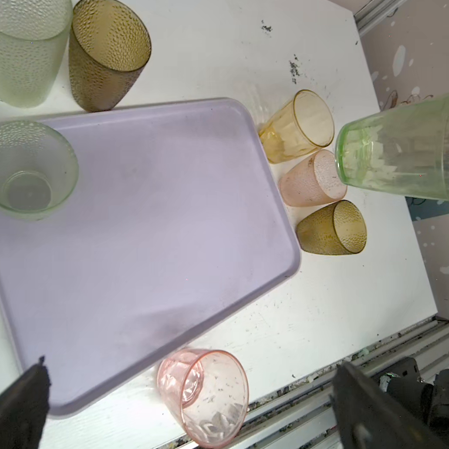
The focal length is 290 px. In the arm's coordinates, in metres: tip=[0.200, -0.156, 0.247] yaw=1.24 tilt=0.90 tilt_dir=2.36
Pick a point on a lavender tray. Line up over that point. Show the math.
Lavender tray: at (167, 242)
Spot straight below the gripper: (71, 334)
Offset right in the image ≈ 0.098 m
Offset up in the image ≈ 0.095 m
Image right, in the arm's axes = (cos(yaw), sin(yaw)) = (cos(1.24), sin(1.24)) = (0.325, 0.946)
Image up, in the arm's axes = (-sin(yaw), cos(yaw)) = (-0.946, 0.325)
Move = offset right × image right + offset up × image up = 0.098 × (0.325, 0.946) + 0.095 × (-0.946, 0.325) = (-0.058, 0.124) m
New position = tip + move = (0.200, -0.156) + (-0.058, 0.124) = (0.142, -0.032) m
Length of the move = √((-0.058)² + 0.124²) = 0.137 m
Lined up to begin with (within 0.02 m)? 0.137 ≥ 0.02, so no
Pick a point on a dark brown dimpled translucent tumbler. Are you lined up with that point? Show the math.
Dark brown dimpled translucent tumbler: at (109, 34)
Spot straight below the gripper: (71, 334)
Offset right in the image ≈ -0.004 m
Offset up in the image ≈ 0.289 m
Image right, in the arm's axes = (cos(yaw), sin(yaw)) = (cos(1.24), sin(1.24)) = (0.325, 0.946)
Image up, in the arm's axes = (-sin(yaw), cos(yaw)) = (-0.946, 0.325)
Move = offset right × image right + offset up × image up = -0.004 × (0.325, 0.946) + 0.289 × (-0.946, 0.325) = (-0.275, 0.090) m
New position = tip + move = (0.200, -0.156) + (-0.275, 0.090) = (-0.075, -0.066) m
Length of the move = √((-0.275)² + 0.090²) = 0.289 m
Lined up (within 0.02 m)? 0.289 ≥ 0.02, so no
